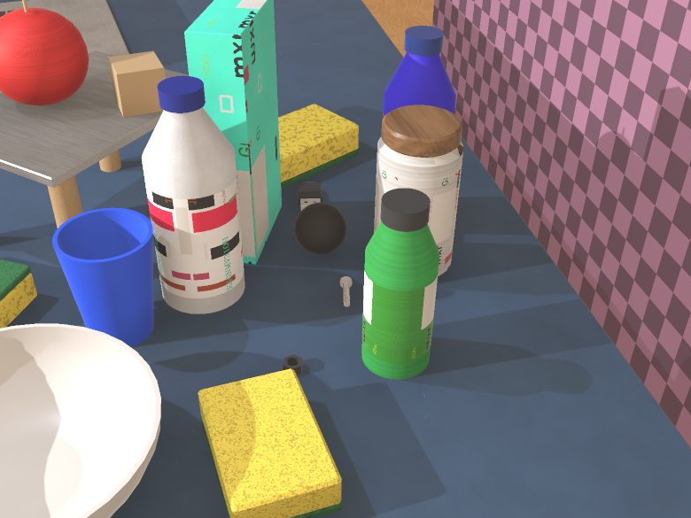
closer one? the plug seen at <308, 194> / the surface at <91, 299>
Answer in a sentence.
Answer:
The nearer to the camera, of the plug seen at <308, 194> and the surface at <91, 299>, is the surface at <91, 299>.
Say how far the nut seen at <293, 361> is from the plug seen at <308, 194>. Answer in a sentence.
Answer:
The real-world distance between the nut seen at <293, 361> and the plug seen at <308, 194> is approximately 209 mm.
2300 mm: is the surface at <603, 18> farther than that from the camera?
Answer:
Nope
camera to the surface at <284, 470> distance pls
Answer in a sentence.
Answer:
Looking through the camera, the surface at <284, 470> is about 450 mm away.
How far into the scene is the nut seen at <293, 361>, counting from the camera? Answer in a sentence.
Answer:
The estimated depth of the nut seen at <293, 361> from the camera is 557 mm.
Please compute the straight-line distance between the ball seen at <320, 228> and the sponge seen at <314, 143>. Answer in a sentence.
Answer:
Going straight from the ball seen at <320, 228> to the sponge seen at <314, 143> covers 145 mm.
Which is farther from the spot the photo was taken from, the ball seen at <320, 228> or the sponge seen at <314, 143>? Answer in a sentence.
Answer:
Between the ball seen at <320, 228> and the sponge seen at <314, 143>, the object deeper in the scene is the sponge.
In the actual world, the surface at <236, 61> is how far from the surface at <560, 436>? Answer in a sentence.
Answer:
As the crow flies, the surface at <236, 61> to the surface at <560, 436> is 328 mm.
